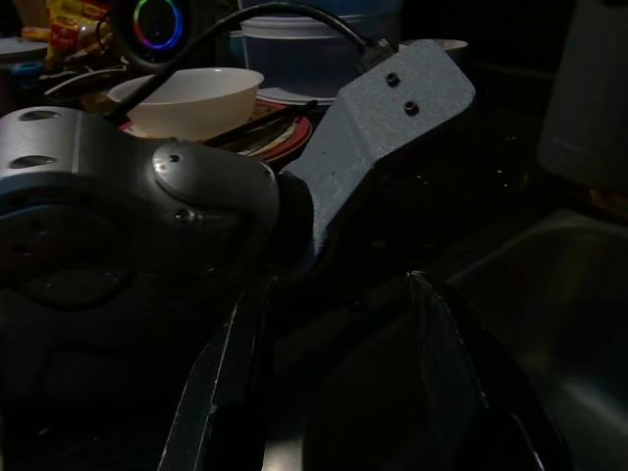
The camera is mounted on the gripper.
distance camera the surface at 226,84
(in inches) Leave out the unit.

18.2

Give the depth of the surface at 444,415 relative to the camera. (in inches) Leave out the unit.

3.0

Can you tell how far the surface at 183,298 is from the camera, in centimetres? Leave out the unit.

23.2

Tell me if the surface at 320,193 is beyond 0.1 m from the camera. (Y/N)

Y

